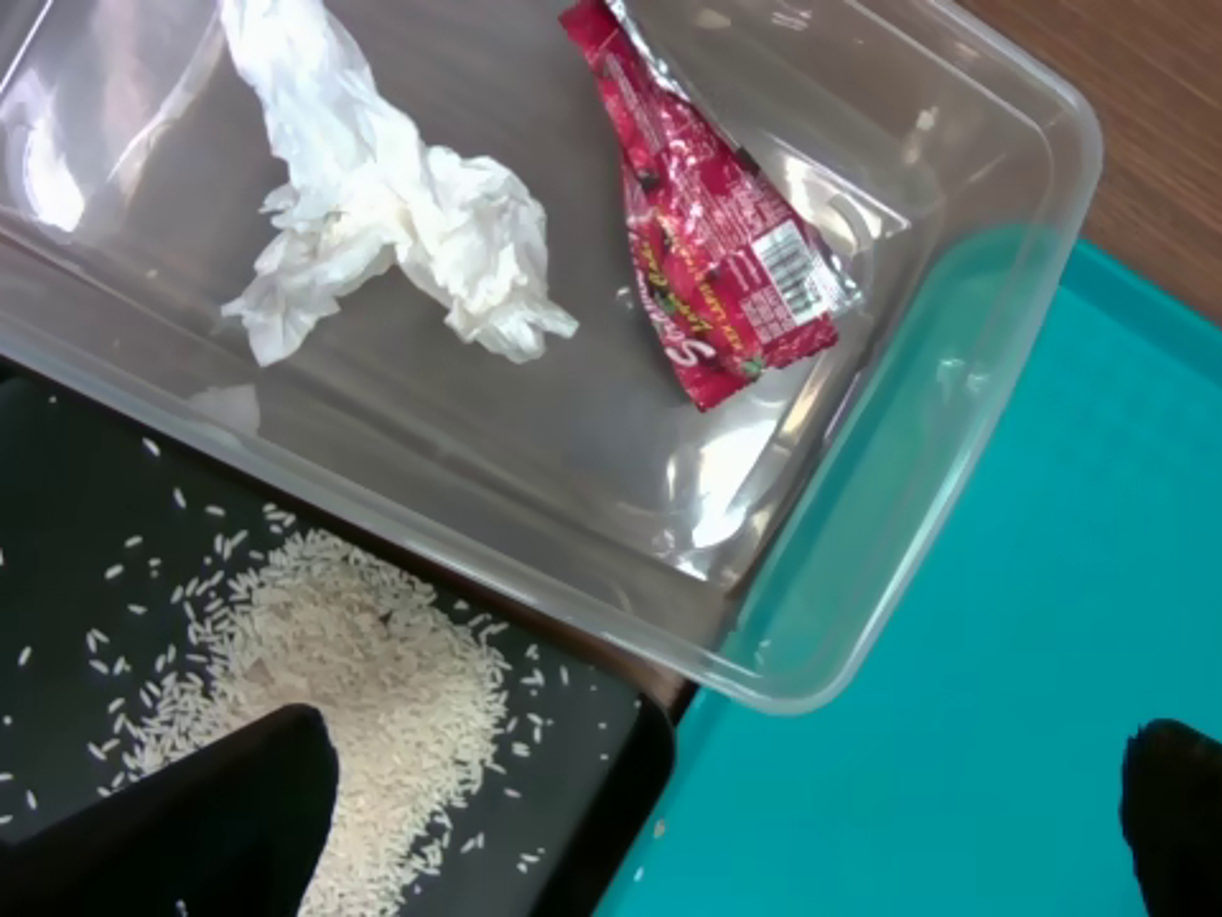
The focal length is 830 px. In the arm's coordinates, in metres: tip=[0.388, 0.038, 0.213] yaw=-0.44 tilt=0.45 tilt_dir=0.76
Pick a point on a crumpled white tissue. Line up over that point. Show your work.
Crumpled white tissue: at (388, 217)
Where the gripper would land: (629, 528)
Offset right in the picture: about -0.075 m
Offset up in the picture: about 0.100 m
Picture right, in the arm's axes = (cos(yaw), sin(yaw)) = (cos(-0.44), sin(-0.44)) = (0.905, -0.426)
Picture up, in the arm's axes = (-sin(yaw), cos(yaw)) = (0.426, 0.905)
Move = offset right * picture right + offset up * picture up = -0.075 * (0.905, -0.426) + 0.100 * (0.426, 0.905) = (-0.025, 0.122) m
New position = tip + move = (0.388, 0.038) + (-0.025, 0.122) = (0.363, 0.160) m
Length of the move = sqrt((-0.025)^2 + 0.122^2) = 0.125 m
Lined up to begin with (within 0.02 m)? 0.125 >= 0.02, so no
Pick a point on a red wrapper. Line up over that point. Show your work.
Red wrapper: at (719, 255)
Where the gripper would land: (629, 528)
Offset right in the picture: about 0.028 m
Offset up in the picture: about 0.096 m
Picture right, in the arm's axes = (cos(yaw), sin(yaw)) = (cos(-0.44), sin(-0.44)) = (0.905, -0.426)
Picture up, in the arm's axes = (-sin(yaw), cos(yaw)) = (0.426, 0.905)
Move = offset right * picture right + offset up * picture up = 0.028 * (0.905, -0.426) + 0.096 * (0.426, 0.905) = (0.066, 0.075) m
New position = tip + move = (0.388, 0.038) + (0.066, 0.075) = (0.454, 0.113) m
Length of the move = sqrt(0.066^2 + 0.075^2) = 0.100 m
Lined up to begin with (within 0.02 m)? 0.100 >= 0.02, so no
